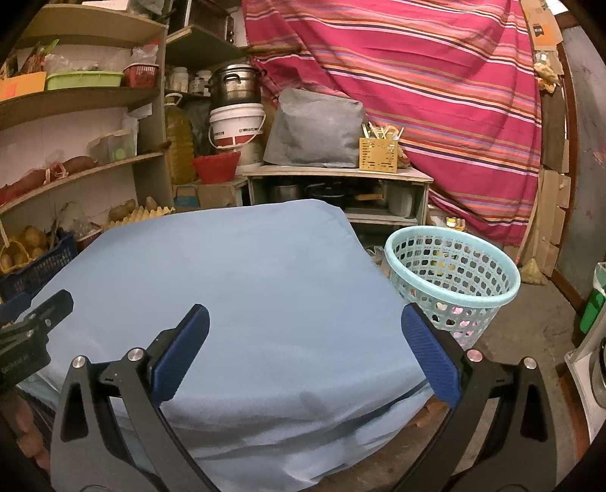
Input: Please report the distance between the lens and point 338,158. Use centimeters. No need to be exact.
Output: That's 94 cm.
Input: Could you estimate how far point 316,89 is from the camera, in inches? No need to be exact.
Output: It's roughly 42 in from the lens.
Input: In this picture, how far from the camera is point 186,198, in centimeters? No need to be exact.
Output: Approximately 95 cm.
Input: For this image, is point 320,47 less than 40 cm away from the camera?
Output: No.
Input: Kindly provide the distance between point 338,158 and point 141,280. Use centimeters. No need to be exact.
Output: Straight line: 86 cm.
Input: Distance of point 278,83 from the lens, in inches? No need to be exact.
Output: 45 in from the camera.
